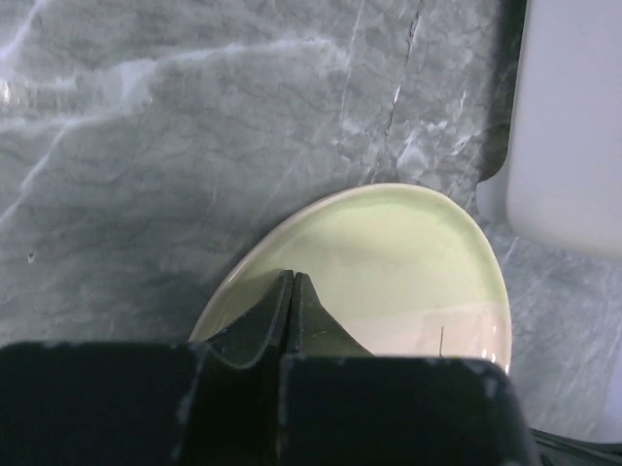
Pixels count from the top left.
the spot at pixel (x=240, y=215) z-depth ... 0.15 m
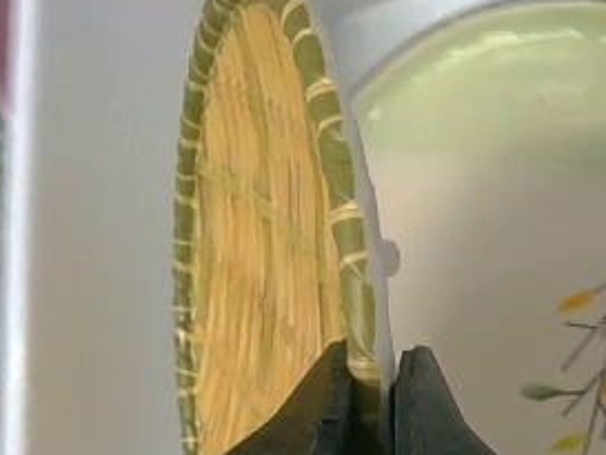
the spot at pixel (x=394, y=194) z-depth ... 0.35 m
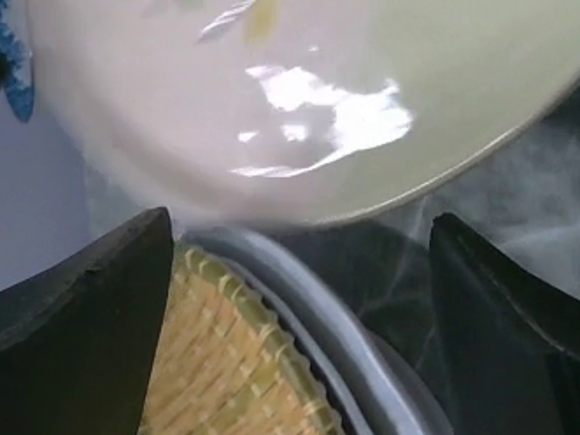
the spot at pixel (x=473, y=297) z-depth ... 0.11 m
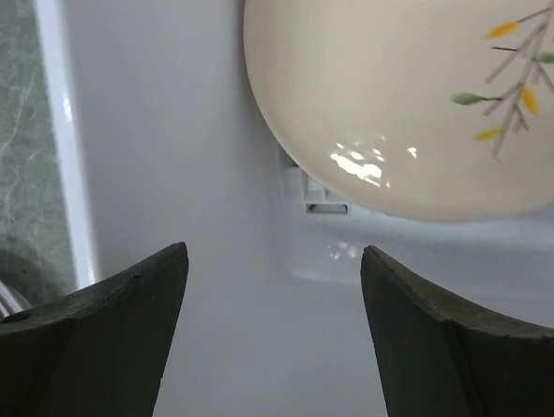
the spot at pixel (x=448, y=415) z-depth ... 0.07 m
